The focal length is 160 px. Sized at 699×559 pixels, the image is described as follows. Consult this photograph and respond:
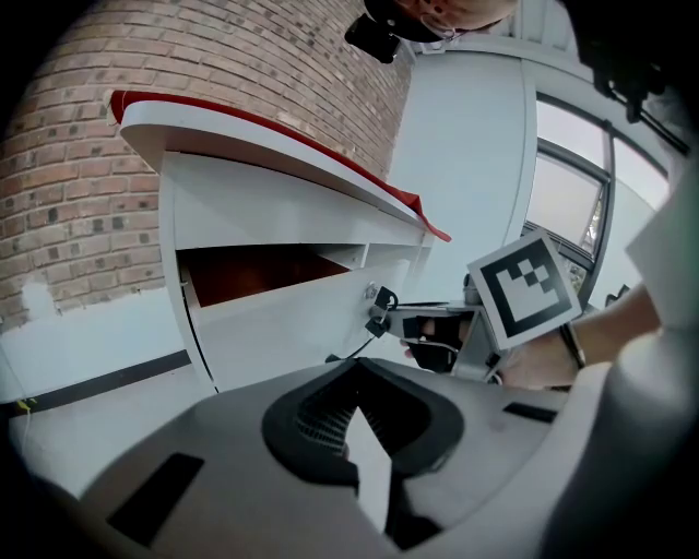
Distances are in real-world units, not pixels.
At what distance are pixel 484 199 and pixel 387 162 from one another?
84.1 cm

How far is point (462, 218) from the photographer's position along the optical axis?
1085 mm

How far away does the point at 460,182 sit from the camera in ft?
3.391

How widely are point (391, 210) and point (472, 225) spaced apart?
45.03 inches

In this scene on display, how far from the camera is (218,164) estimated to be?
3.79 inches

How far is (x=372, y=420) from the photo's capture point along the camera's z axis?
8.4 cm

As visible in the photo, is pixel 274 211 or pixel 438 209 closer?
pixel 274 211

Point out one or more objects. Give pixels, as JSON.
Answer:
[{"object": "lock", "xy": [371, 290]}]

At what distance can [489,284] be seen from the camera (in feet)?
0.308

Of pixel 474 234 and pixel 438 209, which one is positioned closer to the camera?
pixel 474 234

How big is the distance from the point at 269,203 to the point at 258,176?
30 mm

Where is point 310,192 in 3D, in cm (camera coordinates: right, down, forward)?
(-5.2, -10.6, 18.5)

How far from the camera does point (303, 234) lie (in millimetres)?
205

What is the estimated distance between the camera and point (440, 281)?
1.256 m

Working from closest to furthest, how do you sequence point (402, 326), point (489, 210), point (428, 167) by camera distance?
1. point (402, 326)
2. point (489, 210)
3. point (428, 167)

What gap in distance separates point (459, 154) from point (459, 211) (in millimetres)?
471

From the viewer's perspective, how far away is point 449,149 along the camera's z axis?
100.6 centimetres

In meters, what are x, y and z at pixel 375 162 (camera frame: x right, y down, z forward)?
(0.171, -0.910, 1.119)
